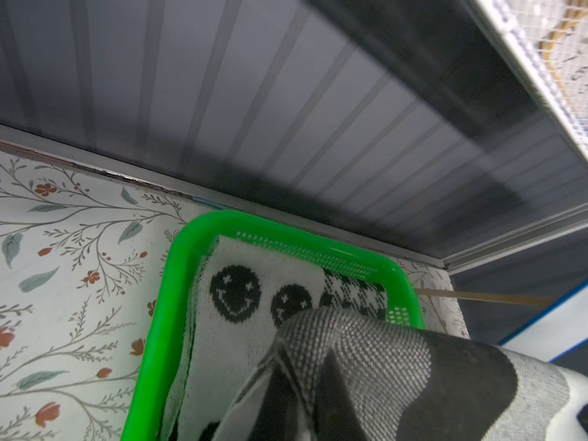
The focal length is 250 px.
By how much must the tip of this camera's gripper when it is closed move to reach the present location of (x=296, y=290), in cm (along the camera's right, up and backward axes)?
(0.0, -3.7, -23.2)

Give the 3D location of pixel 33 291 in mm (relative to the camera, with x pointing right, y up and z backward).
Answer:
(-252, -65, -249)

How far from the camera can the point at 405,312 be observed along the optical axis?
39.0 cm

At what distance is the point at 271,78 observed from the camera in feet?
0.895

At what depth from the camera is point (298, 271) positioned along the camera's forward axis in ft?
1.094

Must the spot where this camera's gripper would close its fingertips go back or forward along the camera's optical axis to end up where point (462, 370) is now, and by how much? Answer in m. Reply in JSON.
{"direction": "forward", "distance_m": 0.034}

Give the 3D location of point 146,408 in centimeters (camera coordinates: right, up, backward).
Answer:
(-10.6, -12.6, -18.2)

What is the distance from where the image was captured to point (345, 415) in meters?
0.062

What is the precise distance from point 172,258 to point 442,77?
1.118 ft

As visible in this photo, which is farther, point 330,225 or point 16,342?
point 330,225

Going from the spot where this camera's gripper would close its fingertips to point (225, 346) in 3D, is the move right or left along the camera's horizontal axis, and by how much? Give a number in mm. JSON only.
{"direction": "left", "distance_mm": 73}

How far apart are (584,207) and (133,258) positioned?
0.840 m

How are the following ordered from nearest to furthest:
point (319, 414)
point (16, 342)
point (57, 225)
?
1. point (319, 414)
2. point (16, 342)
3. point (57, 225)

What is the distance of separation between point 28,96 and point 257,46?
0.852 ft

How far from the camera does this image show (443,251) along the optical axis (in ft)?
2.251

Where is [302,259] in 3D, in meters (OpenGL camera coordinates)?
(0.013, -0.051, -0.348)

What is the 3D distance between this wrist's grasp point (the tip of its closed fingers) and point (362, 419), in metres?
0.040

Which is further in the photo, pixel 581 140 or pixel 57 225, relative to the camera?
pixel 57 225

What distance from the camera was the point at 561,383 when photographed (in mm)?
183

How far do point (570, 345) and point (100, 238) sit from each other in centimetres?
68.8

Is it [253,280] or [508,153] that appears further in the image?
[508,153]

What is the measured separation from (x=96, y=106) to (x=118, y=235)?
0.465 feet

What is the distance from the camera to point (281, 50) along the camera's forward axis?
0.818ft

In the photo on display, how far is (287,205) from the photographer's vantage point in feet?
1.546

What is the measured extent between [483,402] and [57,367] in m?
0.342

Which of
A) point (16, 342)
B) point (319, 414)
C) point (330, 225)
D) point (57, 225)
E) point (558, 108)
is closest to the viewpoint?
point (319, 414)

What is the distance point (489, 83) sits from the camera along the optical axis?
11.17 inches
